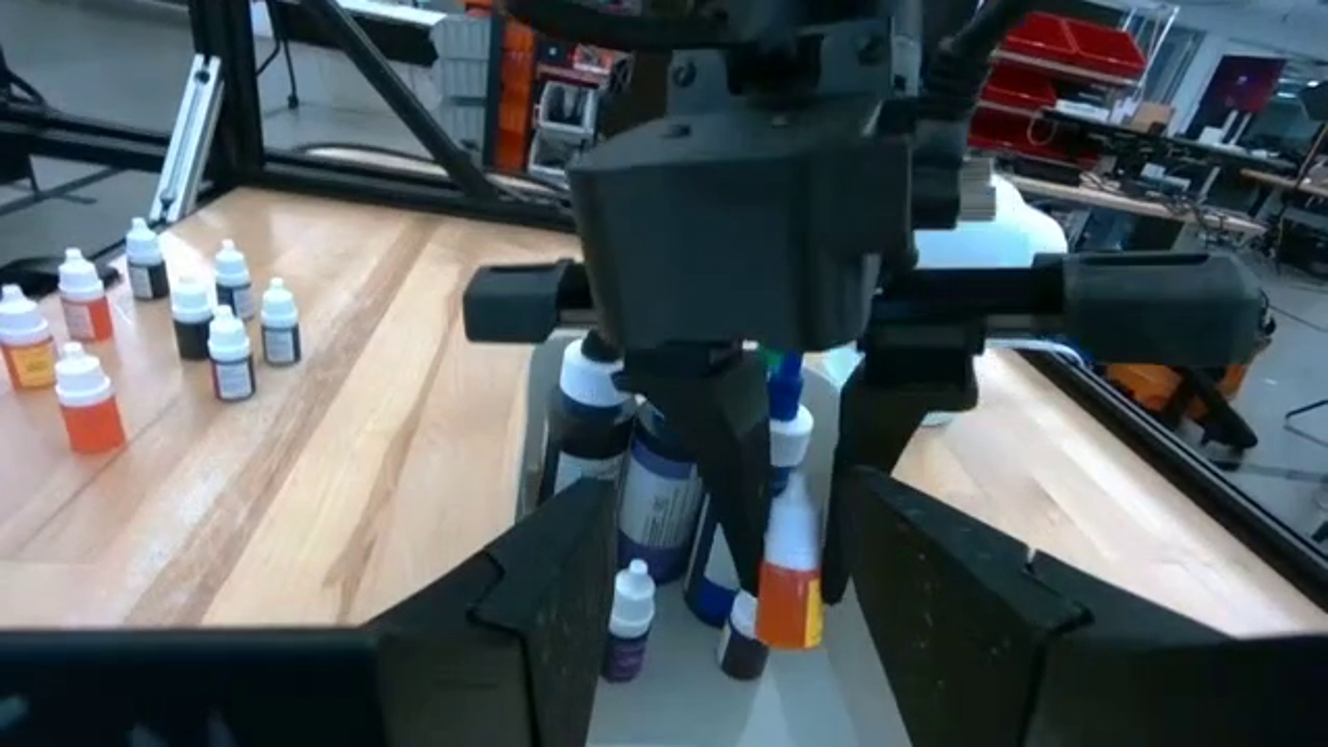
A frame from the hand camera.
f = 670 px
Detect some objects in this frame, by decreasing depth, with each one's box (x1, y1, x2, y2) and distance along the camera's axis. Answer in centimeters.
1. red storage bin: [981, 64, 1058, 112]; 384.1 cm
2. black bottle with white cap: [125, 218, 170, 301]; 40.6 cm
3. black bottle with white cap: [216, 239, 257, 322]; 40.5 cm
4. black bottle with white cap: [261, 278, 303, 367]; 37.4 cm
5. black bottle with white cap: [172, 276, 214, 361]; 35.6 cm
6. black bottle with white cap: [208, 305, 255, 403]; 33.1 cm

